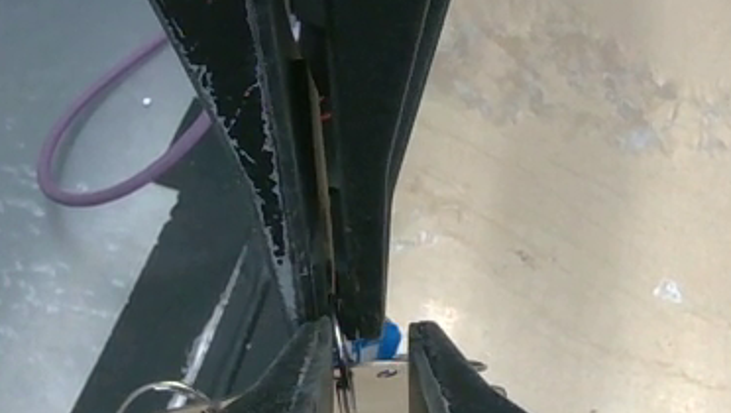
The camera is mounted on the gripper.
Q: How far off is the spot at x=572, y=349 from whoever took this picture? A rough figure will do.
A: 49 cm
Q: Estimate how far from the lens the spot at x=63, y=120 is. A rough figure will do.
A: 52 cm
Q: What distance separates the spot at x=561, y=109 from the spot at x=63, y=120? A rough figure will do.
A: 32 cm
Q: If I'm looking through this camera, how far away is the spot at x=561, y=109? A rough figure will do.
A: 58 cm
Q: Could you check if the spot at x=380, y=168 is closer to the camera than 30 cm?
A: Yes
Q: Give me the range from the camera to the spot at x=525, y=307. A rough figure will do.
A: 50 cm
